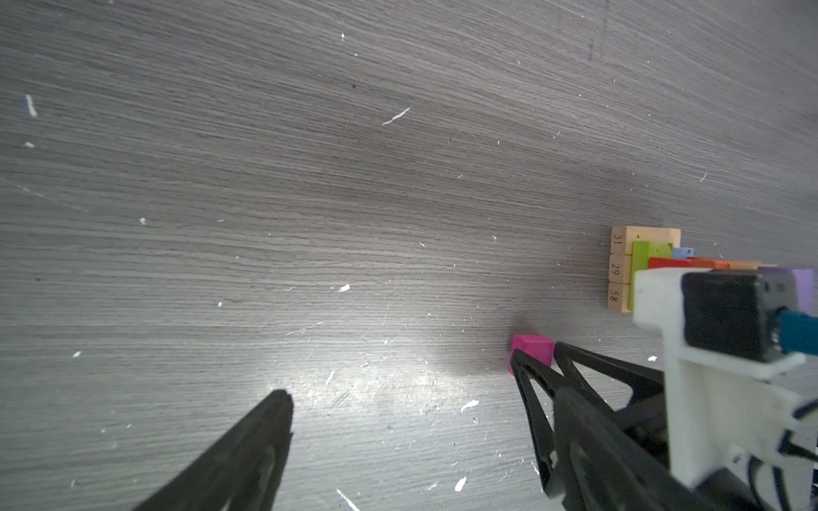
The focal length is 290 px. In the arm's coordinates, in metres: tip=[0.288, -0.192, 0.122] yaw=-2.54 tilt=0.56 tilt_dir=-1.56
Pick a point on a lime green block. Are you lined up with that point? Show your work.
Lime green block: pixel (646, 249)
Going straight down, the gripper lands at: (365, 321)
Error right in the image ≈ 0.237 m
Error up in the image ≈ 0.043 m
Image right, in the arm's axes = (cos(yaw), sin(yaw)) = (cos(-2.54), sin(-2.54)) = (-0.824, -0.566)
Image up, in the arm's axes = (-sin(yaw), cos(yaw)) = (0.566, -0.824)
Move = error right × image right + error up × image up = 0.237 × (-0.824, -0.566) + 0.043 × (0.566, -0.824) = (-0.171, -0.170) m
New position = tip + move = (0.288, -0.192) + (-0.171, -0.170) = (0.117, -0.362) m
Distance to move = √((-0.171)² + (-0.170)²) = 0.241 m
Lined up (within 0.02 m)? 0.241 ≥ 0.02, so no
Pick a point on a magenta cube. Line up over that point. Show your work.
Magenta cube: pixel (535, 345)
Going straight down, the gripper lands at: (365, 321)
Error right in the image ≈ 0.129 m
Error up in the image ≈ -0.026 m
Image right, in the arm's axes = (cos(yaw), sin(yaw)) = (cos(-2.54), sin(-2.54)) = (-0.824, -0.566)
Image up, in the arm's axes = (-sin(yaw), cos(yaw)) = (0.566, -0.824)
Move = error right × image right + error up × image up = 0.129 × (-0.824, -0.566) + (-0.026) × (0.566, -0.824) = (-0.121, -0.052) m
New position = tip + move = (0.288, -0.192) + (-0.121, -0.052) = (0.167, -0.244) m
Distance to move = √((-0.121)² + (-0.052)²) = 0.132 m
Lined up before the move (within 0.02 m)? 0.132 ≥ 0.02, so no
